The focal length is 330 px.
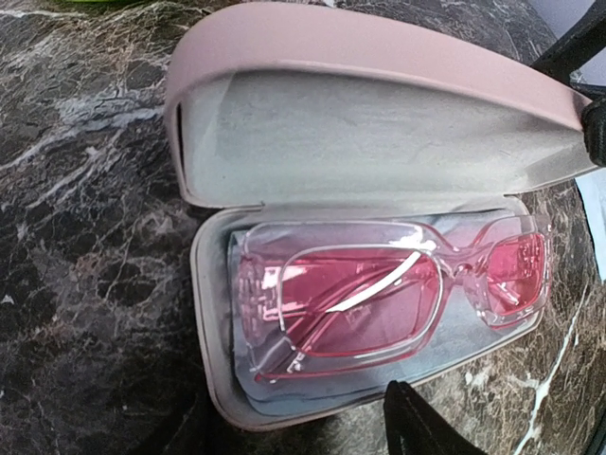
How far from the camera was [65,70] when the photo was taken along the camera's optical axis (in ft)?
0.343

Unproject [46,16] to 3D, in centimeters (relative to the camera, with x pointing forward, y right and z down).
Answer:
(10.6, -12.5, -10.7)

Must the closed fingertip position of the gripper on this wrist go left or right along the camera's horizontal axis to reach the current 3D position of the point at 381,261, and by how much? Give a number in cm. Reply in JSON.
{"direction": "right", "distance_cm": 2.6}

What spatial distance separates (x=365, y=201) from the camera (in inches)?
4.39

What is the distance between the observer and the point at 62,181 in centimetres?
9.7

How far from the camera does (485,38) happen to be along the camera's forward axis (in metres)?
0.205

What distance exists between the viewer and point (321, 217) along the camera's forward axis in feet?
0.345

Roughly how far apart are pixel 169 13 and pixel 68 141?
7.9 centimetres

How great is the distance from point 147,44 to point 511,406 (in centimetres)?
25.6

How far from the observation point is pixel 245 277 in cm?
9.4

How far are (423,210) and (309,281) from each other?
0.056 m

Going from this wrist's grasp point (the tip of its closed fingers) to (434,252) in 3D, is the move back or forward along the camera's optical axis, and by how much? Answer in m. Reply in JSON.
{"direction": "forward", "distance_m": 0.019}

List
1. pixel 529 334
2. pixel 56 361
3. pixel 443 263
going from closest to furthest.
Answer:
pixel 56 361
pixel 443 263
pixel 529 334

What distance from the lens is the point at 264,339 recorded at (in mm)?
92

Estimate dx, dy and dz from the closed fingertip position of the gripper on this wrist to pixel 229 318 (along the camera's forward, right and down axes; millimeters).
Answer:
(2, -22, -27)

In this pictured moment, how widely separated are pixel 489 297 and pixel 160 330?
128 mm

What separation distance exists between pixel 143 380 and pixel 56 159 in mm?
86

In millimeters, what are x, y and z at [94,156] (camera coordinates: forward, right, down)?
(102, -74, -26)

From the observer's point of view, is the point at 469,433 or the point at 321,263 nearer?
the point at 321,263

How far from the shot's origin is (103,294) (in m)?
0.094

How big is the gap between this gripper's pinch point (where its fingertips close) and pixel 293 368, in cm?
1.2

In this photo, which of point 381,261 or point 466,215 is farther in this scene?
point 466,215

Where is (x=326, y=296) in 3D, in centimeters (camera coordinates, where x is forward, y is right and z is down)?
(9.7, 0.9, 2.0)

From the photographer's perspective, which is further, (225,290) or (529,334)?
(529,334)

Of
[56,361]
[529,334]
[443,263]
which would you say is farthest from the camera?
[529,334]

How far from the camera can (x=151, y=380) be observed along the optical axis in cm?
9.2

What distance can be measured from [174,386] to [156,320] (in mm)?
23
